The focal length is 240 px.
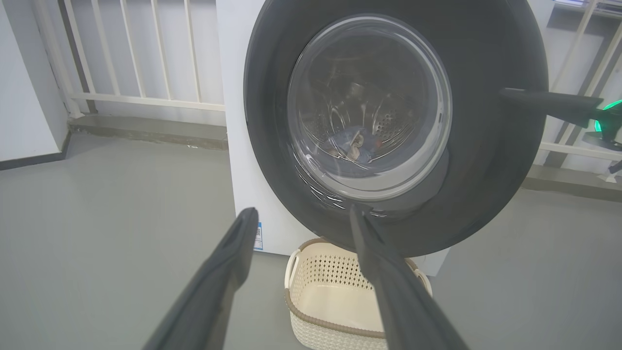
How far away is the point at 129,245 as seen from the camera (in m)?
0.744

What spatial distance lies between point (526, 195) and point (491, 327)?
1.004 m

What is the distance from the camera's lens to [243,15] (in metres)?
0.434

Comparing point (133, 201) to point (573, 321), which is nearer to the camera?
point (573, 321)

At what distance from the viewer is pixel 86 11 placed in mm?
1250

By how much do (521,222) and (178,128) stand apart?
1.950m

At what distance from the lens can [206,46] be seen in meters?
1.279

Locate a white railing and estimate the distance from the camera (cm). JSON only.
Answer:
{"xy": [146, 100], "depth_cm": 147.3}

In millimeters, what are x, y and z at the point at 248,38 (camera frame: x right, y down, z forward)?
(-122, -287, 446)

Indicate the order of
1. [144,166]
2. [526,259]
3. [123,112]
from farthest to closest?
[123,112], [144,166], [526,259]

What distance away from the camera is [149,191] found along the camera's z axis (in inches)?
40.59

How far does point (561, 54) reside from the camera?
1.174m

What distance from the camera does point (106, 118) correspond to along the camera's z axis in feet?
5.331

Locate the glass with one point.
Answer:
(353,146)

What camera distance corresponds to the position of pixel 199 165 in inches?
50.21

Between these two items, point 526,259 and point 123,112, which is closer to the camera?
point 526,259

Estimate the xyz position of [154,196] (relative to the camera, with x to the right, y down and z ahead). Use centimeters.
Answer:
(-66.9, 3.4, 99.3)

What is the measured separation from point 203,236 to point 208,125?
104.4 centimetres

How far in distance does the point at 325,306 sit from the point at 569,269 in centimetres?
87.4
